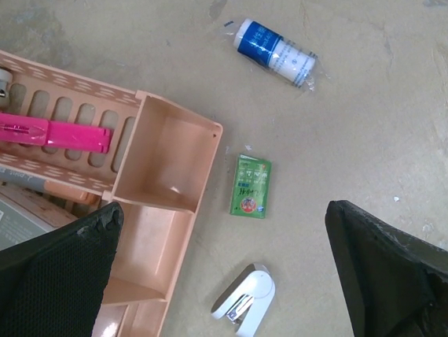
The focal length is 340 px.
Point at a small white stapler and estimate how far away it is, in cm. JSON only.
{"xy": [244, 302], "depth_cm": 31.3}
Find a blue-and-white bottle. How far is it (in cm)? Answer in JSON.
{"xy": [277, 52], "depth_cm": 32.7}
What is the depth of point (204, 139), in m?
0.34
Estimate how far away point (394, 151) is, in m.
0.36
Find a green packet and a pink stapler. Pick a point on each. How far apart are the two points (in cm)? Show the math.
Green packet: pixel (251, 186), depth ~ 32.7 cm
Pink stapler: pixel (12, 127), depth ~ 30.2 cm
Difference in the image plane ~ 22.2 cm
Depth difference = 32.7 - 30.2 = 2.5 cm
Straight-line distance = sqrt(difference in the image plane**2 + depth difference**2) = sqrt(22.2**2 + 2.5**2) = 22.3 cm
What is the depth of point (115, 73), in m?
0.34
